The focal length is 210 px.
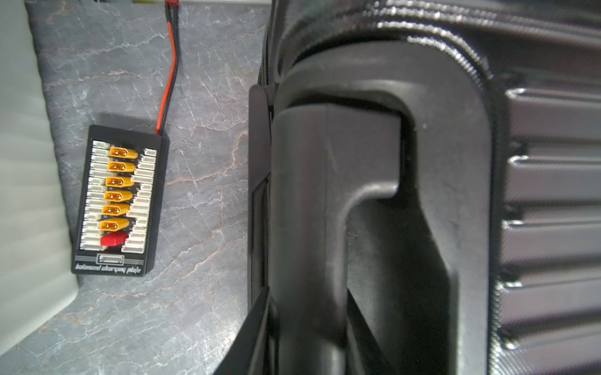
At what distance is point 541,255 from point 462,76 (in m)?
0.079

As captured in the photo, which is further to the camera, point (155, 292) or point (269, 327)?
point (155, 292)

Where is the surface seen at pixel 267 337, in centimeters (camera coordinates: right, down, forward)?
(-1.3, 5.2, 7.5)

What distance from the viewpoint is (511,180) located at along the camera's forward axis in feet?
0.252

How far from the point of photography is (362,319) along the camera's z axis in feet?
0.241

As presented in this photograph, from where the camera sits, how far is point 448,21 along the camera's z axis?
0.199ft

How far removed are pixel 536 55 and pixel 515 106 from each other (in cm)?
1.6

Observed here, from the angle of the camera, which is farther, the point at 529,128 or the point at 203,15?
the point at 203,15

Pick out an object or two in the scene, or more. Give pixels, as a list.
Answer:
- black ribbed suitcase [552,195]

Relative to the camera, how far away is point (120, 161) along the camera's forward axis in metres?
0.212

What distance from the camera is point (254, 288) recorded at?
0.466 ft

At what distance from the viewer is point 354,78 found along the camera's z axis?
6.2 cm

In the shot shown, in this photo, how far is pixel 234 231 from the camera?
254mm

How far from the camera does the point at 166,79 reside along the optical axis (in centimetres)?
23.3

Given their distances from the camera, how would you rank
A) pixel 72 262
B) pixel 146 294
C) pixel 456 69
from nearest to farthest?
1. pixel 456 69
2. pixel 72 262
3. pixel 146 294

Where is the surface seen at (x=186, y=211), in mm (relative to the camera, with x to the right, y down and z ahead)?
(-134, 31, 243)

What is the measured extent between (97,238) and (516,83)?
32.5 cm

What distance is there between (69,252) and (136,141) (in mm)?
122
